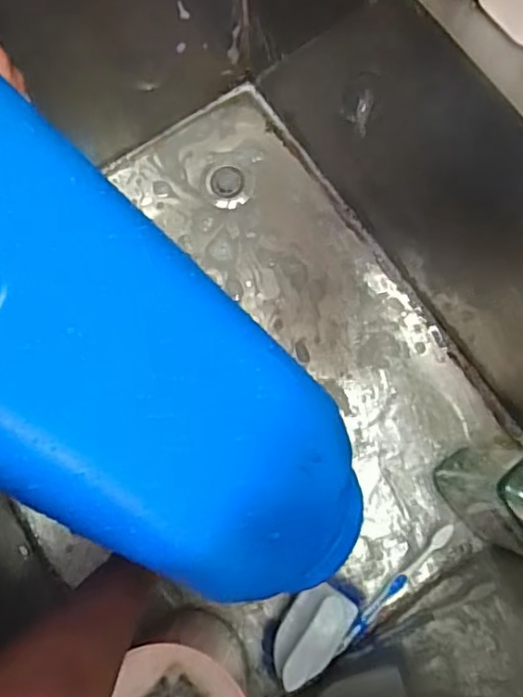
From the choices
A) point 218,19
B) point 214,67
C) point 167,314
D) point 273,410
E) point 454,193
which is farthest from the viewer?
point 454,193

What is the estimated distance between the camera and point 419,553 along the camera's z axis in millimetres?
708

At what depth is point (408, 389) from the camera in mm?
741

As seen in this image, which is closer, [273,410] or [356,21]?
[273,410]

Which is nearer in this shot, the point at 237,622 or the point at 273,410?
the point at 273,410

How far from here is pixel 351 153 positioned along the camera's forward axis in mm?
826

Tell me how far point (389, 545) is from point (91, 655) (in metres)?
0.41

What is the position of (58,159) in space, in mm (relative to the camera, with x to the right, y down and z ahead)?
(-109, -103, 321)

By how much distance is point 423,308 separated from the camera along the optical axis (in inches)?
29.81

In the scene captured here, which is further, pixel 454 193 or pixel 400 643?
pixel 454 193

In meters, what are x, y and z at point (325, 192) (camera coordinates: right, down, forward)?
(0.083, -0.206, 0.779)

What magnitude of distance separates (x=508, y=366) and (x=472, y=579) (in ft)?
0.79

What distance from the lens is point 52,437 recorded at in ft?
1.12

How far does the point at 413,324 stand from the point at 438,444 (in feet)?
0.47

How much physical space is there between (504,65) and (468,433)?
1.474 ft

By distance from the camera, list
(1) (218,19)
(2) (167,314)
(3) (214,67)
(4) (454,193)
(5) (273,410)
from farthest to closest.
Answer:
(4) (454,193), (3) (214,67), (1) (218,19), (5) (273,410), (2) (167,314)

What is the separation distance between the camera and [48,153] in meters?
0.32

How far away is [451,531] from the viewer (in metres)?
0.70

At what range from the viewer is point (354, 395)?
738 mm

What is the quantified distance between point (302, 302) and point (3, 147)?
0.50 meters

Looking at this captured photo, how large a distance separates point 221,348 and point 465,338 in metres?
0.46

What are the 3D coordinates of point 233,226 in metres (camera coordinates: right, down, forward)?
(-0.036, -0.160, 0.774)

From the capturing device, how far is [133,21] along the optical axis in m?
0.59
